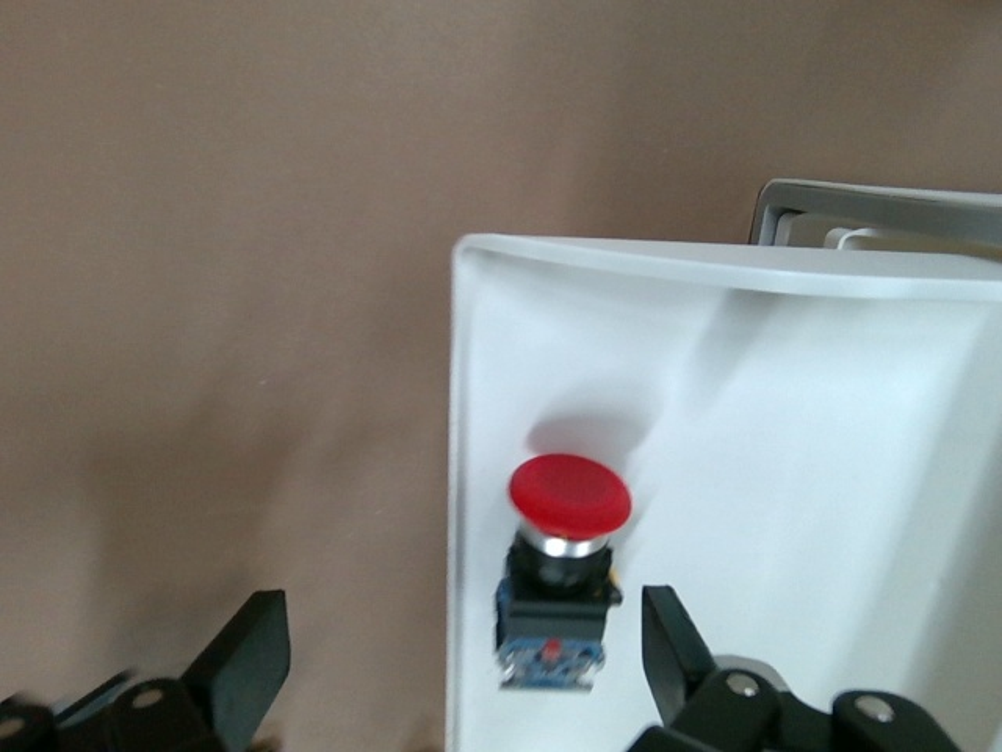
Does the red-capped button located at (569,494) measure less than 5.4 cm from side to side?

Yep

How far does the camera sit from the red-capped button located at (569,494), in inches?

7.0

